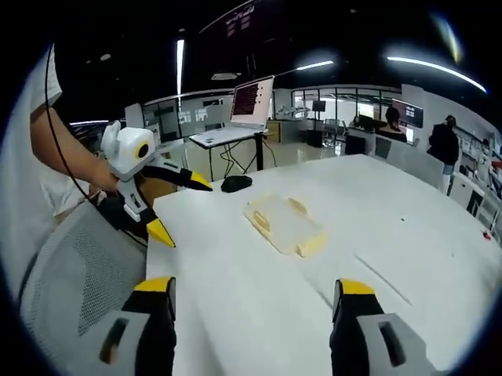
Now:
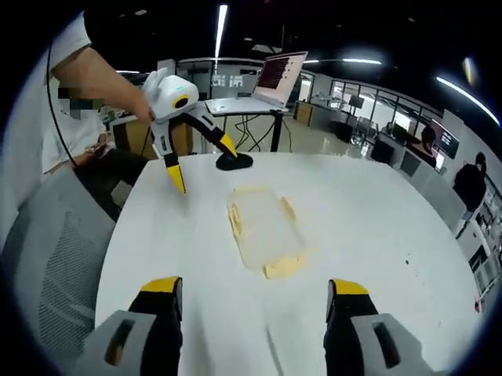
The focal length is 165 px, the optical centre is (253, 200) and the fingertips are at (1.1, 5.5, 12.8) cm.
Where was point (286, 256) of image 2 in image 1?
[308, 239]
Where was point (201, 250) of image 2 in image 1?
[240, 252]
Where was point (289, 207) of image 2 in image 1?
[298, 204]
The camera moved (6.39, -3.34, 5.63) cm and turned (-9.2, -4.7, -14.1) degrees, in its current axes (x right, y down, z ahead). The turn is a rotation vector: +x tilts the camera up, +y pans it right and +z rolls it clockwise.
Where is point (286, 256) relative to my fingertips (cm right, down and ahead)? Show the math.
Match in image 1: (308, 239)
Lens distortion: small
Corrected for the turn = (308, 239) rotated by (9.2, 4.7, 14.1) degrees = (313, 226)
Parallax in y = 226 − 256 = -30 px
Pixels from centre = 226 − 200 = 26 px
Depth = (focal length × move down − pixels from centre × move ahead) ÷ parallax = (165 × (-3.34) − 26 × 5.63) ÷ (-30) = (-551.1 − 146.38) ÷ (-30) = -697.48 ÷ (-30) = 23.2 cm
Right of the camera ≈ 4.9 cm
Down from the camera ≈ 8.4 cm
From the fingertips = (right, down, depth) − fingertips = (4.9, 8.4, 23.2) − (1.1, 5.5, 12.8) = (3.8, 2.9, 10.4) cm
Would closing now pinch that exact spot? no
